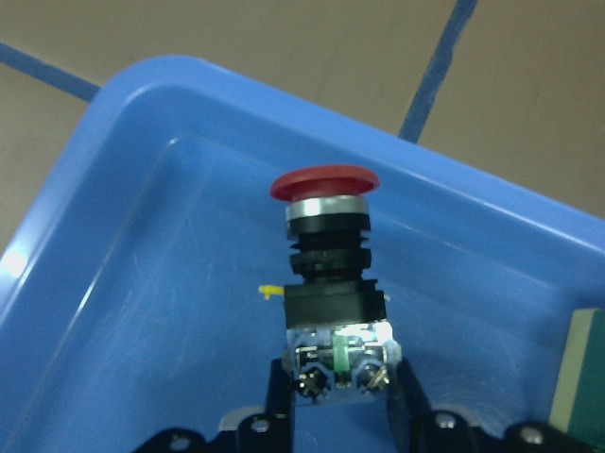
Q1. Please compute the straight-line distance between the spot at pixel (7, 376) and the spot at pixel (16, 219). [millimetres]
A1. ~73 millimetres

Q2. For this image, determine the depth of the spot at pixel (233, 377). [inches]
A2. ~7.5 inches

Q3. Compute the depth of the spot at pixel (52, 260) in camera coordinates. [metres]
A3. ~0.179 metres

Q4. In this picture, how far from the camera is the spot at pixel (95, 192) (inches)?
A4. ~7.4 inches

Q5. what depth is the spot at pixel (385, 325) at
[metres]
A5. ~0.139 metres

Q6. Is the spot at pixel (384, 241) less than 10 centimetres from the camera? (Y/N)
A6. N

